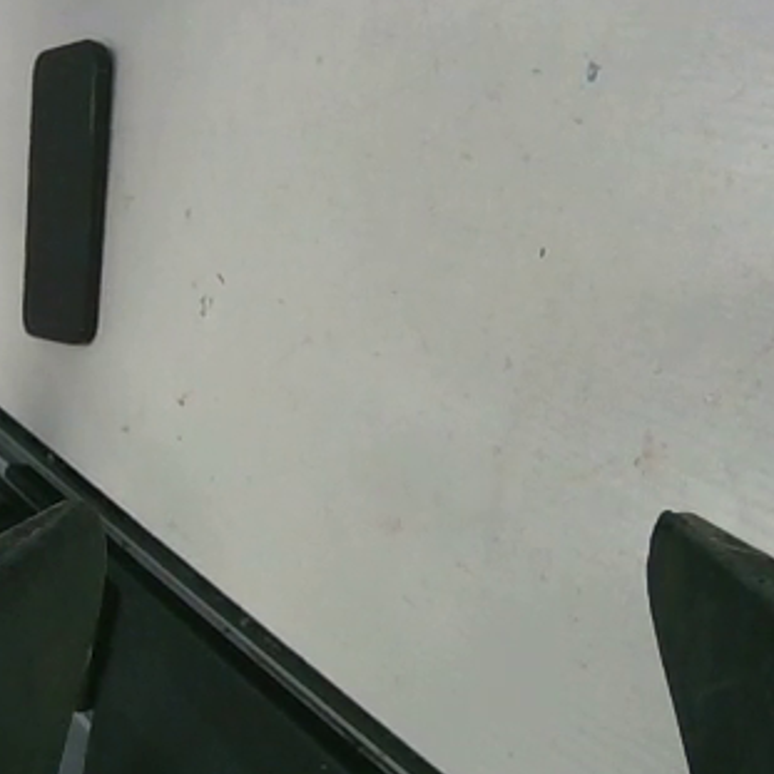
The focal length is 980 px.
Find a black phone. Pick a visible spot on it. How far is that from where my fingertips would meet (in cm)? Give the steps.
Where the fingertips would meet: at (376, 528), depth ≈ 14.9 cm
Black phone: at (70, 83), depth ≈ 47.8 cm
Forward = object depth - fingertip depth = 47.8 - 14.9 = 32.9 cm
Right of the fingertips ≈ -15.6 cm
Down from the fingertips ≈ -17.6 cm
Distance = sqrt(forward^2 + right^2 + down^2) = sqrt(32.9^2 + (-15.6)^2 + (-17.6)^2) = 40.4 cm
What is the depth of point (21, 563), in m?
0.117
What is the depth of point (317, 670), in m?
0.363
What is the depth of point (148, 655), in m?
0.440
